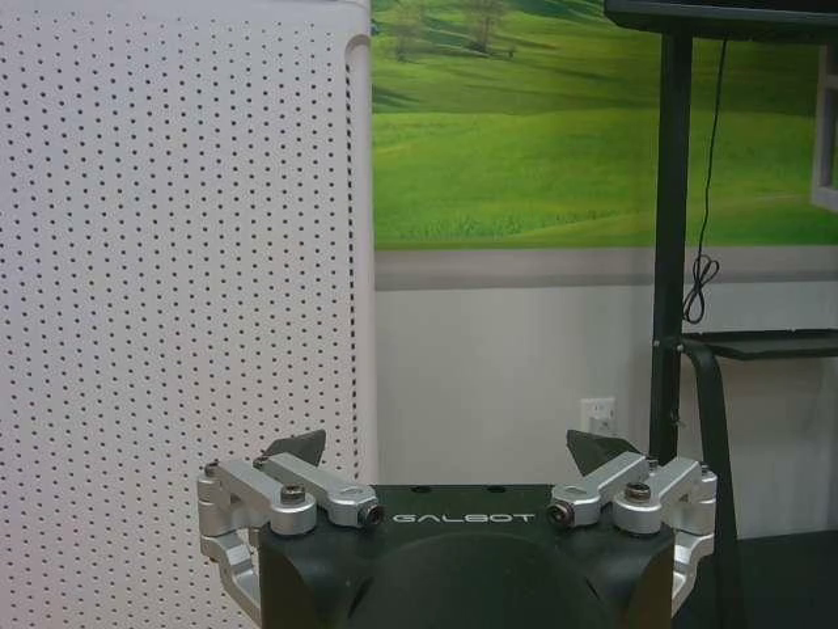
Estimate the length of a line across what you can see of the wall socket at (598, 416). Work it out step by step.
True size ~ 7.8 cm
Endpoints: (582, 416), (616, 416)
Size in the image = 616 - 582 = 34 px
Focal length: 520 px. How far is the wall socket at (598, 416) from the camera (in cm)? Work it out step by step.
Depth = focal length * true size / size in the image = 520 * 7.8 / 34 = 119.3 cm
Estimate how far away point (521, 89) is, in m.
1.108
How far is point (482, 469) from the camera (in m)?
1.179
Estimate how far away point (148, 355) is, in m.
0.564
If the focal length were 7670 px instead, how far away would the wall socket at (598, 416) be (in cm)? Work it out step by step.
Depth = focal length * true size / size in the image = 7670 * 7.8 / 34 = 1759.6 cm
